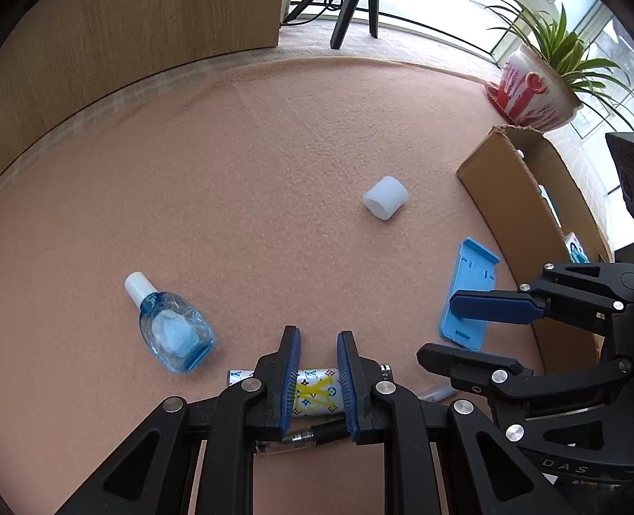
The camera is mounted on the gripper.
I'm trying to tell which is farther from the camera, pixel x=445, y=160 or pixel x=379, y=230.
Pixel x=445, y=160

Please give distance of pixel x=299, y=67 from pixel x=445, y=160. Roughly is fine. Spell it out.
Seventeen centimetres

Which is more close to camera, pixel x=466, y=308 or pixel x=299, y=67?
Pixel x=466, y=308

What depth does the camera see pixel x=400, y=114 at? Roughly is fine. Spell it out.
Twenty-two centimetres

What distance is pixel x=265, y=84 from the camera at? Roughly is fine. Spell it out.
Nineteen centimetres

